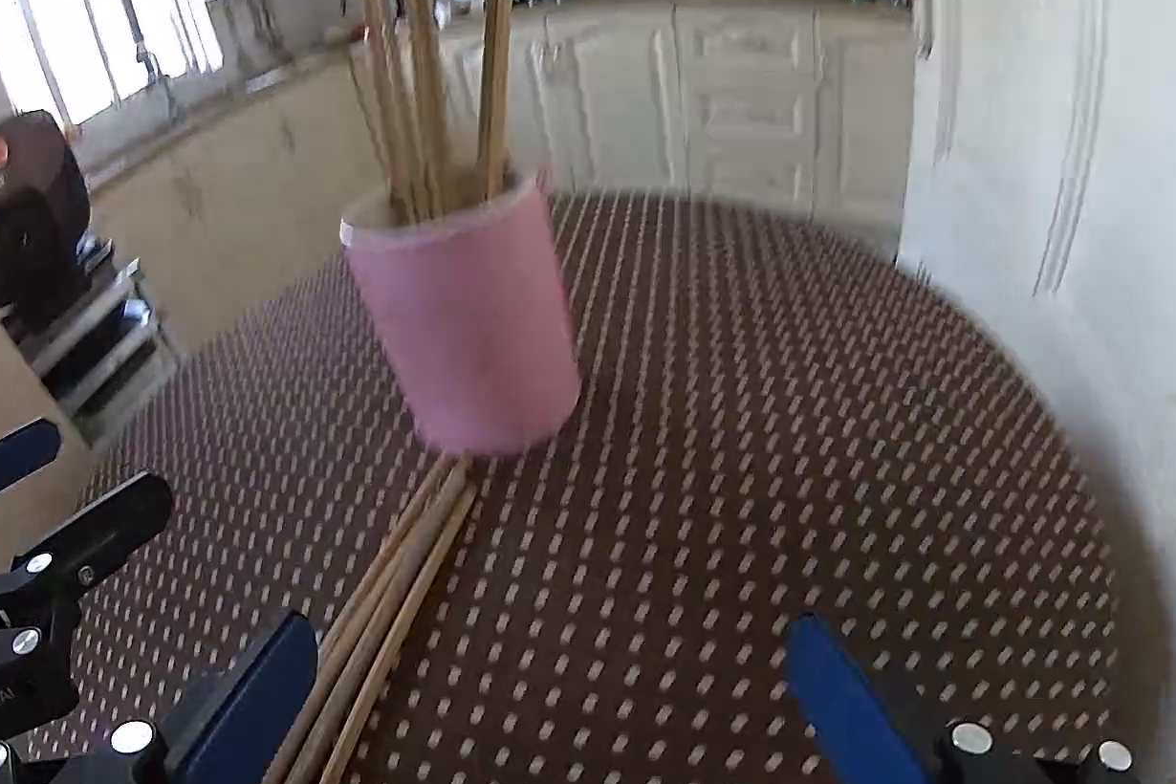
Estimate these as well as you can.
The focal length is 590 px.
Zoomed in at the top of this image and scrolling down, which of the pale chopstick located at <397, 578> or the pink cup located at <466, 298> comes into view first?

The pink cup

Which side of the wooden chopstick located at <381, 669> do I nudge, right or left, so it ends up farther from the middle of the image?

Right

